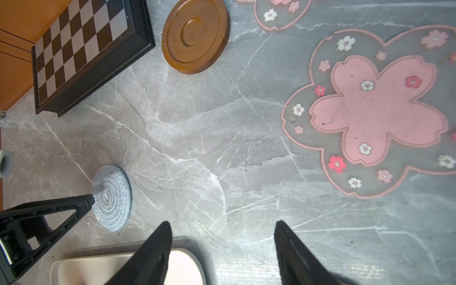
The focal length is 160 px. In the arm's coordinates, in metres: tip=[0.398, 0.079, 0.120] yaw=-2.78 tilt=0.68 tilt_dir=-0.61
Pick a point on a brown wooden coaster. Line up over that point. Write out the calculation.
Brown wooden coaster: pixel (197, 25)
Spot straight below the gripper: (257, 189)
Offset right in the image: about -0.080 m
Offset up in the image: about 0.213 m
Image right, in the arm's axes = (cos(yaw), sin(yaw)) = (cos(-2.78), sin(-2.78)) = (-0.935, -0.354)
Image up, in the arm's axes = (-sin(yaw), cos(yaw)) = (0.354, -0.935)
Move = offset right * image right + offset up * image up = -0.080 * (-0.935, -0.354) + 0.213 * (0.354, -0.935) = (0.150, -0.171) m
Goal = tip + move = (0.398, 0.079) + (0.150, -0.171) = (0.548, -0.092) m
Distance to move = sqrt(0.150^2 + (-0.171)^2) = 0.227 m
Lined up before the move (within 0.02 m)? 0.227 >= 0.02, so no
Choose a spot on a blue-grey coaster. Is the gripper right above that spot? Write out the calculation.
Blue-grey coaster: pixel (111, 190)
Spot straight below the gripper: (257, 189)
Offset right in the image: about -0.255 m
Offset up in the image: about -0.020 m
Image right, in the arm's axes = (cos(yaw), sin(yaw)) = (cos(-2.78), sin(-2.78)) = (-0.935, -0.354)
Image up, in the arm's axes = (-sin(yaw), cos(yaw)) = (0.354, -0.935)
Move = offset right * image right + offset up * image up = -0.255 * (-0.935, -0.354) + (-0.020) * (0.354, -0.935) = (0.231, 0.109) m
Goal = tip + move = (0.398, 0.079) + (0.231, 0.109) = (0.629, 0.188) m
Distance to move = sqrt(0.231^2 + 0.109^2) = 0.255 m
Lined up (within 0.02 m)? 0.255 >= 0.02, so no
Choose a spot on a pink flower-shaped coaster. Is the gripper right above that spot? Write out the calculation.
Pink flower-shaped coaster: pixel (372, 113)
Spot straight below the gripper: (257, 189)
Offset right in the image: about 0.112 m
Offset up in the image: about 0.076 m
Image right, in the arm's axes = (cos(yaw), sin(yaw)) = (cos(-2.78), sin(-2.78)) = (-0.935, -0.354)
Image up, in the arm's axes = (-sin(yaw), cos(yaw)) = (0.354, -0.935)
Move = offset right * image right + offset up * image up = 0.112 * (-0.935, -0.354) + 0.076 * (0.354, -0.935) = (-0.078, -0.111) m
Goal = tip + move = (0.398, 0.079) + (-0.078, -0.111) = (0.320, -0.032) m
Distance to move = sqrt((-0.078)^2 + (-0.111)^2) = 0.136 m
Lined up (within 0.02 m)? 0.136 >= 0.02, so no
